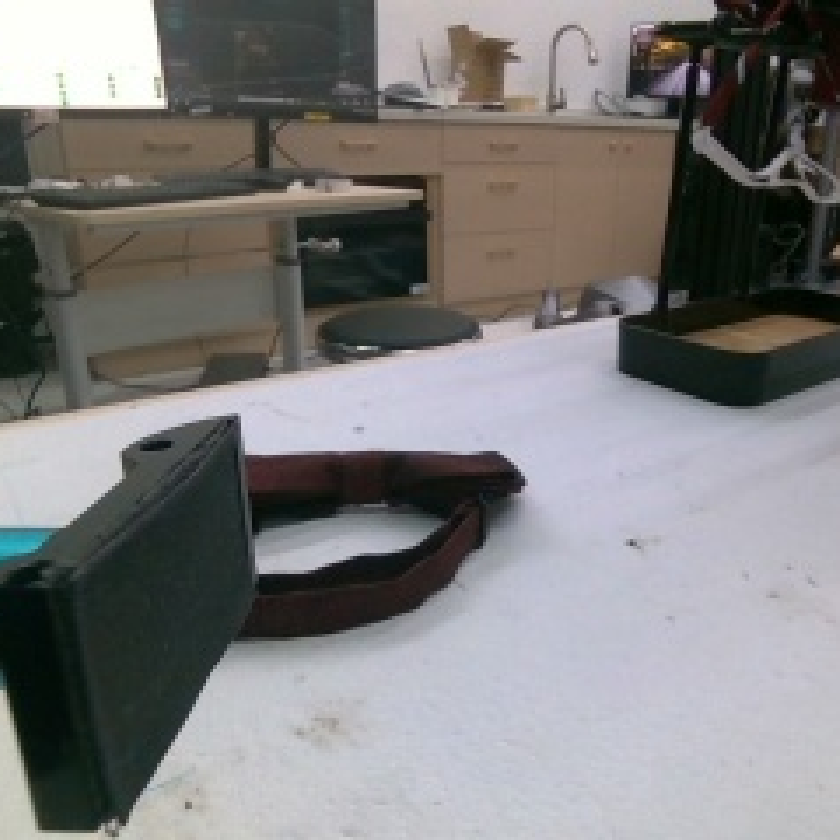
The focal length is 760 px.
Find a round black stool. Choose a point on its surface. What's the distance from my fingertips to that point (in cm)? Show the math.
Where the fingertips would meet: at (558, 470), depth ≈ 11.4 cm
Round black stool: at (376, 330), depth ≈ 142.0 cm
Ahead = object depth − fingertip depth = 142.0 − 11.4 = 130.6 cm
Right of the fingertips ≈ -23.0 cm
Down from the fingertips ≈ -17.4 cm
Straight-line distance = √(ahead² + right² + down²) = √(130.6² + (-23.0)² + (-17.4)²) = 133.7 cm
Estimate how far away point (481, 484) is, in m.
0.279
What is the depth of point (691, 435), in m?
0.366
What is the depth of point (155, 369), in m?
2.480
